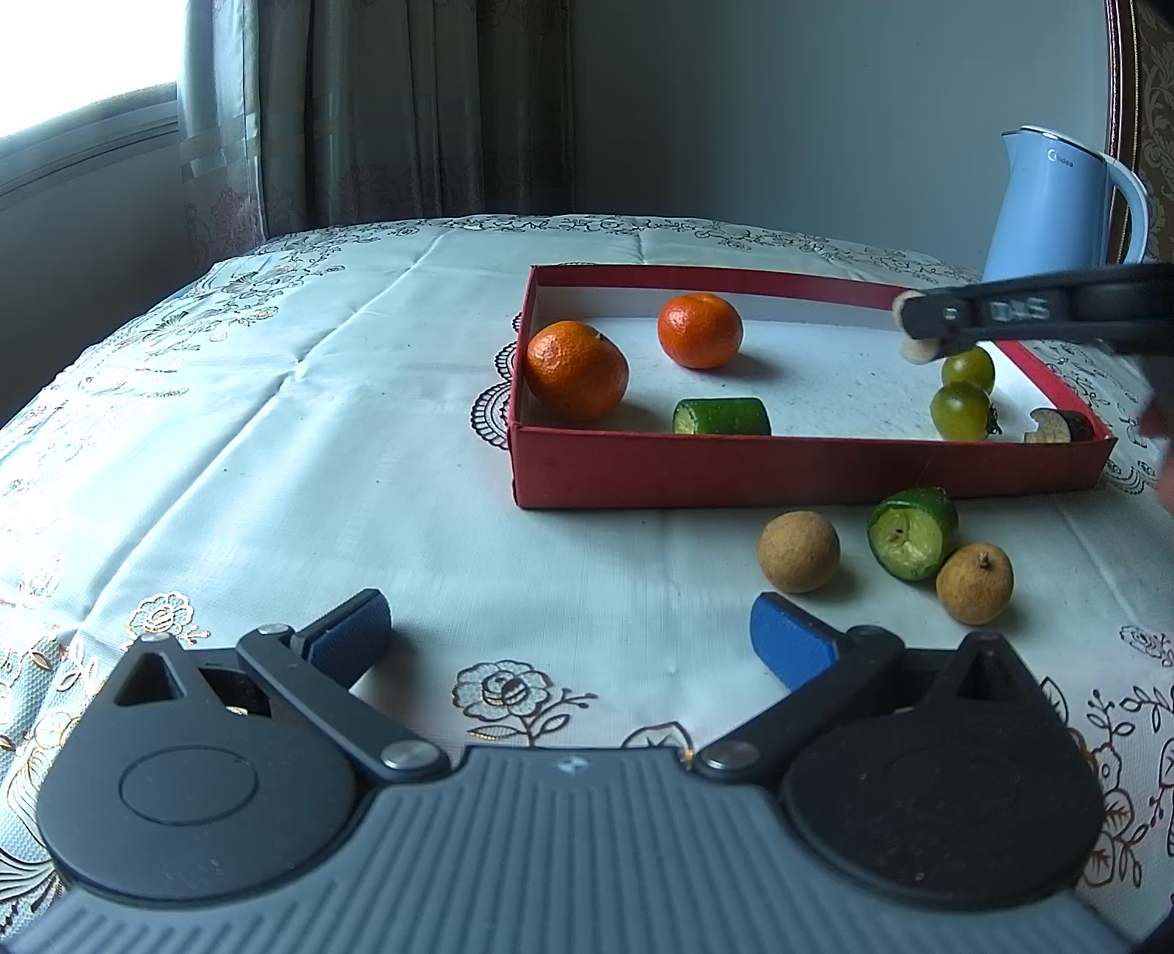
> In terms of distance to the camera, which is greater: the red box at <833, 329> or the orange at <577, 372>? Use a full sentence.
Of the pair the red box at <833, 329> and the orange at <577, 372>, the one farther out is the red box.
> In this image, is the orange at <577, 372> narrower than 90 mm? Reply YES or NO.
YES
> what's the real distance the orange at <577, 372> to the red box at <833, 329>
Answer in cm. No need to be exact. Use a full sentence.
The distance from the orange at <577, 372> to the red box at <833, 329> is 22 cm.
